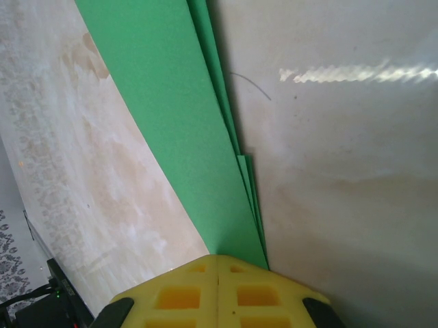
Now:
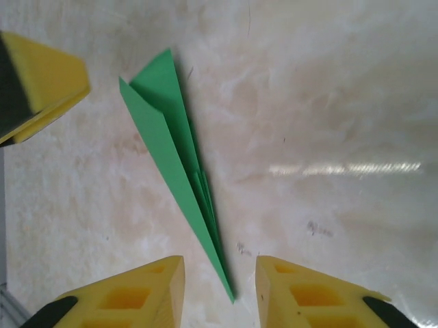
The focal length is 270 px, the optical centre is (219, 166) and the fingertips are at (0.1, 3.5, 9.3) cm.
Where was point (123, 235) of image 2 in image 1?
[104, 209]
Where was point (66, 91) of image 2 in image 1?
out of view
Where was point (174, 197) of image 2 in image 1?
[168, 179]
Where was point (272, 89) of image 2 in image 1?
out of view
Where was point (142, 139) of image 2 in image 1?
[97, 48]
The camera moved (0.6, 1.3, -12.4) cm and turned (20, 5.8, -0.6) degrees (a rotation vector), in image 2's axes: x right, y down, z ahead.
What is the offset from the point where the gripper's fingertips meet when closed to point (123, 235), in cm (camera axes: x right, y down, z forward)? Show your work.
Match in image 1: (104, 209)
Lens distortion: small
Corrected for the turn = (104, 209) rotated by (-20, -5.8, 0.6) degrees = (51, 320)
Parallax in y = 320 - 235 = 85 px
Pixels from centre = 320 - 166 = 154 px
Depth = (focal length · move down - pixels from centre · move ahead) / parallax = (270 · 1.3 - 154 · (-12.4)) / 85 = (351 - (-1909.6)) / 85 = 2260.6 / 85 = 26.6 cm
Right of the camera = (x - centre x) · depth / focal length = (123 - 219) · 26.6 / 270 = -9.5 cm
Down from the camera = (y - centre y) · depth / focal length = (235 - 166) · 26.6 / 270 = 6.8 cm
Offset = (right, down, depth) - fingertips = (-9.5, 6.8, 26.6) - (0.1, 3.5, 9.3) = (-9.6, 3.3, 17.3) cm
If I closed now, would that point be between the fingertips? no
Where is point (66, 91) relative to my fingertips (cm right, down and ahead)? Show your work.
Match in image 1: out of view, so can't triangulate
Depth by eye ≈ 11.9 cm
Right of the camera = (x - centre x) · depth / focal length = (66 - 219) · 11.9 / 270 = -6.7 cm
Down from the camera = (y - centre y) · depth / focal length = (91 - 166) · 11.9 / 270 = -3.3 cm
Offset = (right, down, depth) - fingertips = (-6.7, -3.3, 11.9) - (0.1, 3.5, 9.3) = (-6.8, -6.8, 2.6) cm
If I closed now, would that point be between the fingertips? no
